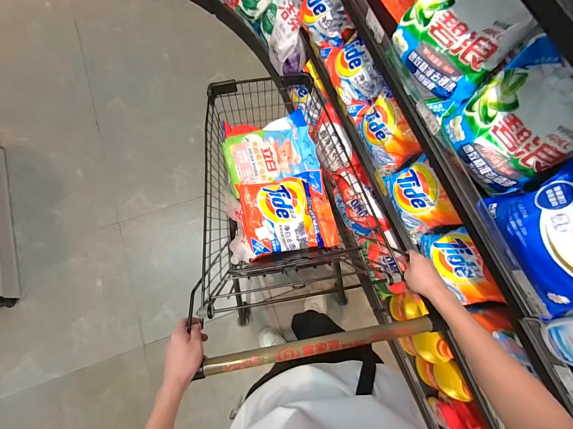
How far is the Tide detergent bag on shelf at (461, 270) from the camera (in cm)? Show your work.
Edge pixels: (421, 236), (505, 302)
Physical span ≈ 31.0 cm
Span in pixels = √((505 − 421)² + (302 − 236)²) = 107 px
Focal length ≈ 280 px
Depth = focal length × physical span / span in pixels = 280 × 31.0 / 107 = 81.1 cm
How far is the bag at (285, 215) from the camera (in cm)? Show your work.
Edge pixels: (231, 245), (337, 228)
Physical span ≈ 34.6 cm
Span in pixels = √((337 − 231)² + (245 − 228)²) = 107 px
Depth = focal length × physical span / span in pixels = 280 × 34.6 / 107 = 90.5 cm
